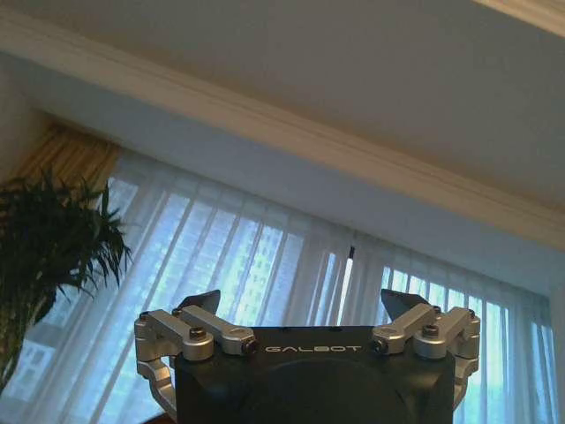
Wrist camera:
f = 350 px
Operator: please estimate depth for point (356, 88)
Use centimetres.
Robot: 168.5
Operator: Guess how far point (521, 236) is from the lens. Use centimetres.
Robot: 201.9
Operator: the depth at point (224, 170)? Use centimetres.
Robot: 233.6
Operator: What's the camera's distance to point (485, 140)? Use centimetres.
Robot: 173.9
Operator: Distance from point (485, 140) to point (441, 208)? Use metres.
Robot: 0.435
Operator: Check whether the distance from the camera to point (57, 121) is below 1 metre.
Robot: No
